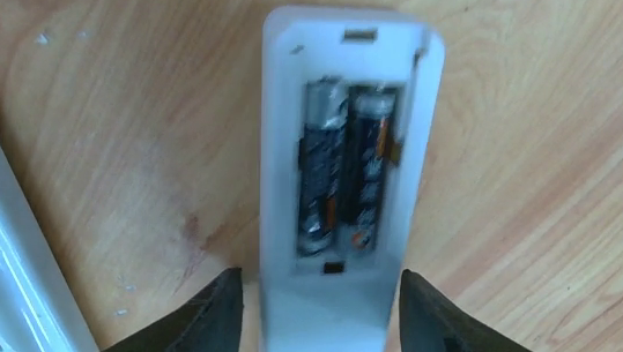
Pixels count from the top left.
* **the surface at (x=482, y=124) vs the surface at (x=296, y=115) closest:** surface at (x=296, y=115)
* **the surface at (x=190, y=322) vs the surface at (x=210, y=247) closest:** surface at (x=190, y=322)
* **the surface at (x=199, y=1) vs the surface at (x=224, y=207) closest:** surface at (x=199, y=1)
* **distance from camera to the surface at (x=314, y=54) (cm):** 9.9
* **est. distance the surface at (x=296, y=115) to the surface at (x=482, y=124) (cm):** 5.5
